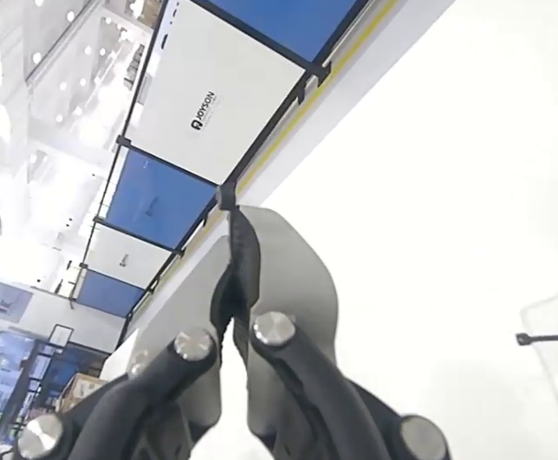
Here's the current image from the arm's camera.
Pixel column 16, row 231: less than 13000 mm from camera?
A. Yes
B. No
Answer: A
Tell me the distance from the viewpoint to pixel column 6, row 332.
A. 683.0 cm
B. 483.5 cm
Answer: B
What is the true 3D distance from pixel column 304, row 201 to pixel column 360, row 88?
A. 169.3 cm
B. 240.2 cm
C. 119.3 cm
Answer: A
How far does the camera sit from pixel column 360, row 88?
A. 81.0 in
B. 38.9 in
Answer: A
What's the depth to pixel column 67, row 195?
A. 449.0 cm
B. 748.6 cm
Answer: B
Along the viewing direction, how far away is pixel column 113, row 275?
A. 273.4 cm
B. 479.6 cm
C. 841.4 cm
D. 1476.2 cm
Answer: B
